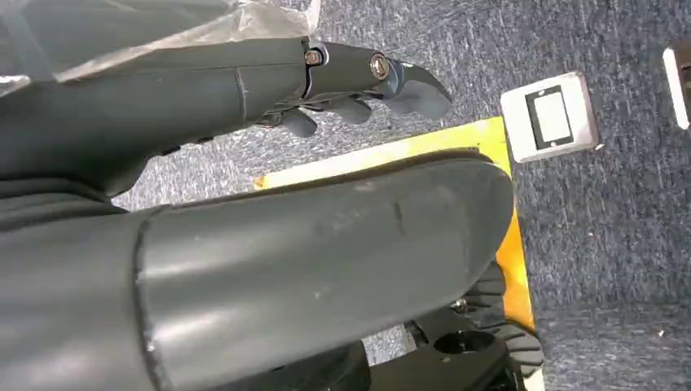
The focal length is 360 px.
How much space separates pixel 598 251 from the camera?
1.612 feet

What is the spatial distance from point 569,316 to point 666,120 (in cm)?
29.4

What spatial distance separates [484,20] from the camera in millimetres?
494

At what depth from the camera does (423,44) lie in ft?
1.731

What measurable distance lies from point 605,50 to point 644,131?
0.116 metres

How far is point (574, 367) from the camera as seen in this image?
1.744 feet

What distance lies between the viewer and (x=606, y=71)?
1.499 ft

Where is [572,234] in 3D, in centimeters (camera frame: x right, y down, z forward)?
(32.3, 5.2, 49.8)

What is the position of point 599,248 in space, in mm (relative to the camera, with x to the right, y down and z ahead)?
(356, 70, 490)

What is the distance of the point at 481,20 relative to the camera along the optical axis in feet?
1.623

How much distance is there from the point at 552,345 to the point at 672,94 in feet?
1.247

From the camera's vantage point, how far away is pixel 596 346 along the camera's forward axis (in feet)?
1.690

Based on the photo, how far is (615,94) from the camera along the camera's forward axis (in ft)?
1.500

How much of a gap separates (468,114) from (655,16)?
238mm

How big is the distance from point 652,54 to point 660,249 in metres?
0.252

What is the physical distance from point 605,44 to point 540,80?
82 millimetres

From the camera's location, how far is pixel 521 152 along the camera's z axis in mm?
499

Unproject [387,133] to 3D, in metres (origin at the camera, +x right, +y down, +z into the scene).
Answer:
(0.069, -0.103, 0.566)
